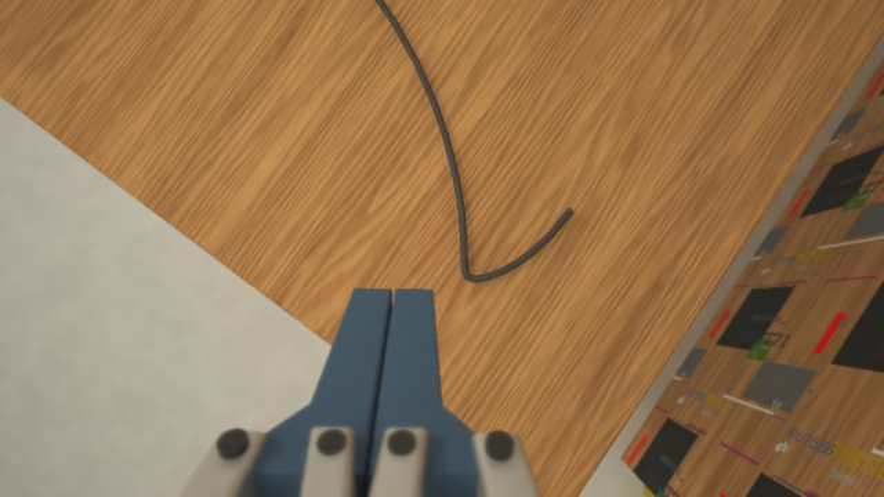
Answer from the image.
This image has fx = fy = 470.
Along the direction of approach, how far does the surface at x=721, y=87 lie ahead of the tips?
227 mm

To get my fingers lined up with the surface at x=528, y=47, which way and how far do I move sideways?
right: 73 mm

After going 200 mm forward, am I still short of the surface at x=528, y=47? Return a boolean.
true

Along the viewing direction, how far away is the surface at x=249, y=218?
326 mm

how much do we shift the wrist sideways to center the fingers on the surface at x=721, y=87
right: 199 mm

